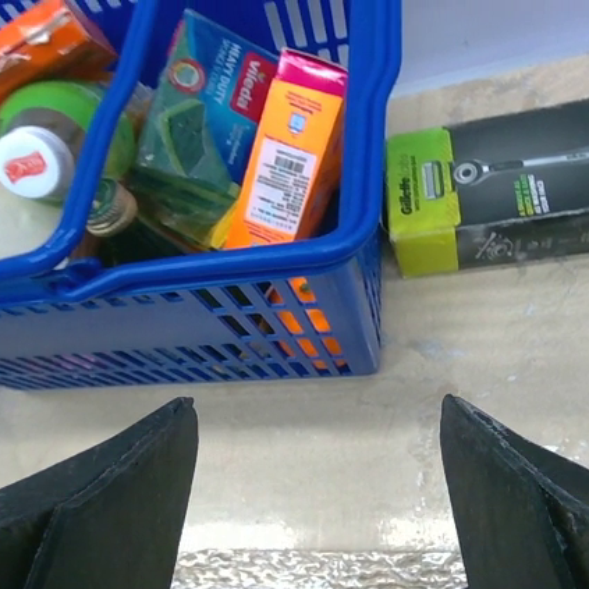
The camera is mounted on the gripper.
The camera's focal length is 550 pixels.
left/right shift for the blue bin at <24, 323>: left: 168 mm
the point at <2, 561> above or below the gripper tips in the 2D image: below
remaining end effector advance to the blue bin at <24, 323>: 124 mm
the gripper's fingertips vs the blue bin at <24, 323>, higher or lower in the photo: lower
